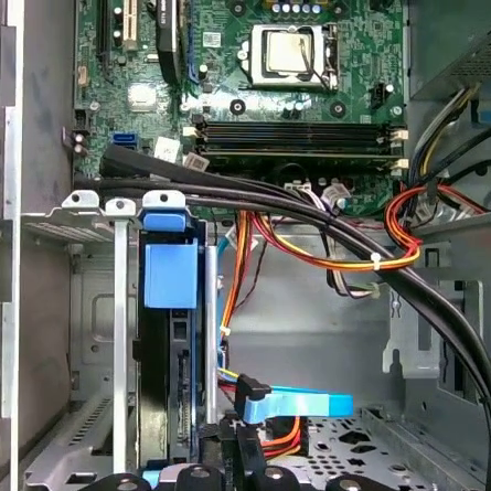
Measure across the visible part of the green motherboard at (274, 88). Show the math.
Real span ≈ 24.4 cm
Edge pixels: (75, 88), (403, 88)
Span in pixels = 403 - 75 = 328 px
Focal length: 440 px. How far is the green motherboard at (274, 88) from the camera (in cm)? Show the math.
Distance = focal length · real span / span in pixels = 440 · 24.4 / 328 = 32.7 cm
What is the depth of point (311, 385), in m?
0.334
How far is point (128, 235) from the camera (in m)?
0.184
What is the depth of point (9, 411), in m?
0.165
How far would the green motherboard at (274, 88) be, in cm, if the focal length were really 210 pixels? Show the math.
Distance = focal length · real span / span in pixels = 210 · 24.4 / 328 = 15.6 cm
